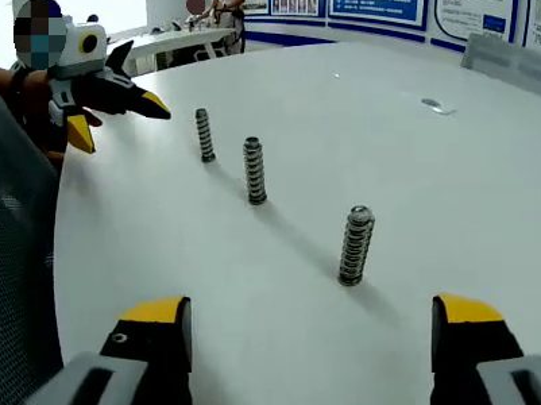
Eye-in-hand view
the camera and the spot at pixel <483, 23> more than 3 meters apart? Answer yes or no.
no
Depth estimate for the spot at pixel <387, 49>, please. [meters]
Roughly 1.009 meters from the viewpoint.
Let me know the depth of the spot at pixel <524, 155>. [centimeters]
I'd say 28.3 centimeters.
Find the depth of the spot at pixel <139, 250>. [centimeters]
I'd say 21.0 centimeters.
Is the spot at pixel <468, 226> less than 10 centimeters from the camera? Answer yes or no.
no
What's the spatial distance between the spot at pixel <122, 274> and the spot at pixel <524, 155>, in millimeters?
I get 494 millimeters.
